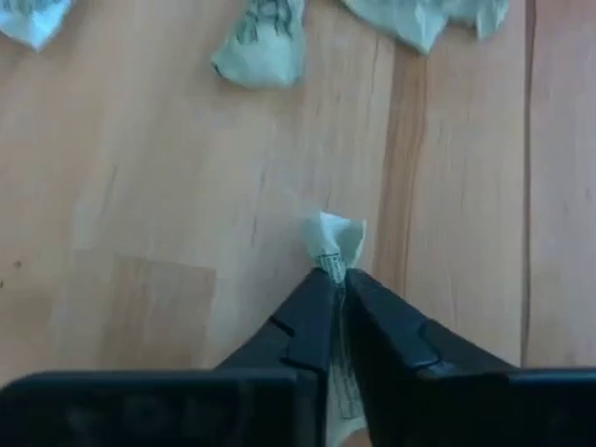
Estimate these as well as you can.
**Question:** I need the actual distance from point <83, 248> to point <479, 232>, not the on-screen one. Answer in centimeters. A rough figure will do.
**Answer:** Estimated: 11 cm.

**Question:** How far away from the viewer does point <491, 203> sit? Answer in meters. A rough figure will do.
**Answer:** Its depth is about 0.12 m.

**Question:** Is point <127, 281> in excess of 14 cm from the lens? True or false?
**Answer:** False.

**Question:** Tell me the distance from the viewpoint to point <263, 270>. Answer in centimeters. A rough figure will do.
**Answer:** It's roughly 11 cm from the lens.

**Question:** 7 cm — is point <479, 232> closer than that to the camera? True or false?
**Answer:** False.

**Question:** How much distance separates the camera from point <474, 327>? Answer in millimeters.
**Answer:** Approximately 111 mm.

